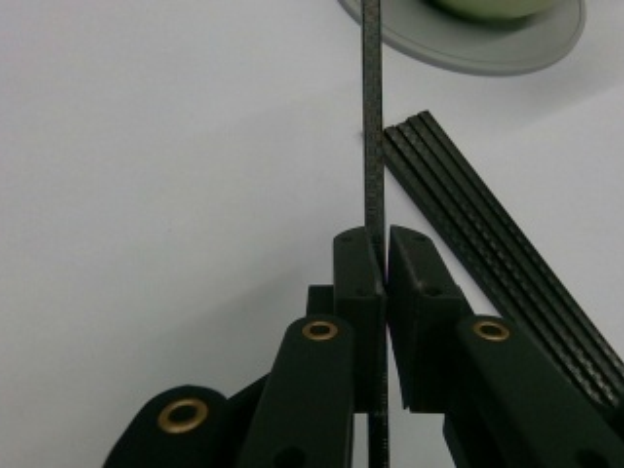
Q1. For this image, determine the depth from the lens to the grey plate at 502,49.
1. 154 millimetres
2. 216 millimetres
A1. 2. 216 millimetres

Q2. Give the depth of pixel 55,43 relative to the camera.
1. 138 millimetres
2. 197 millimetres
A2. 2. 197 millimetres

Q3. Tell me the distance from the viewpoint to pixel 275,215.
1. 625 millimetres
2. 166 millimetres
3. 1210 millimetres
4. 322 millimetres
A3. 2. 166 millimetres

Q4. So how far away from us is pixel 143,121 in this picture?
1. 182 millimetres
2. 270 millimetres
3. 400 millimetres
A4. 1. 182 millimetres

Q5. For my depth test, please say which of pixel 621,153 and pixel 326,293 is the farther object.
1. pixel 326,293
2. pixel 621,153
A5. 2. pixel 621,153

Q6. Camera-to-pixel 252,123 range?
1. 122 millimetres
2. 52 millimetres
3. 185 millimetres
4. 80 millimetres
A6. 3. 185 millimetres

